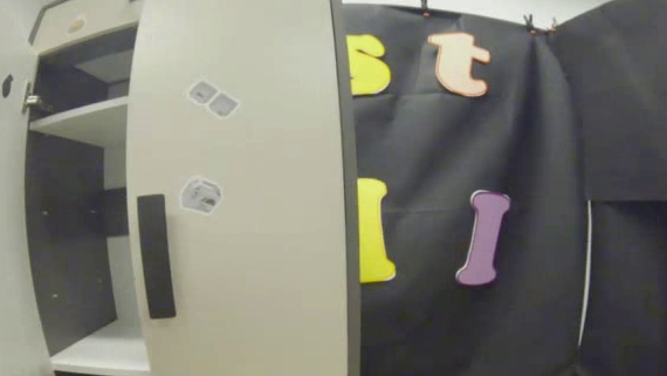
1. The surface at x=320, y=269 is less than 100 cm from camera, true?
yes
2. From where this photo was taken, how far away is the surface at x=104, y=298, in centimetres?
62.9
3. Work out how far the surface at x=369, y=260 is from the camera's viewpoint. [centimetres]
100.3
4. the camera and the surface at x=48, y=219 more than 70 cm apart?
no
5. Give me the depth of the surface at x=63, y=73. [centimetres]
53.5
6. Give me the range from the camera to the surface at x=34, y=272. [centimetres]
42.2
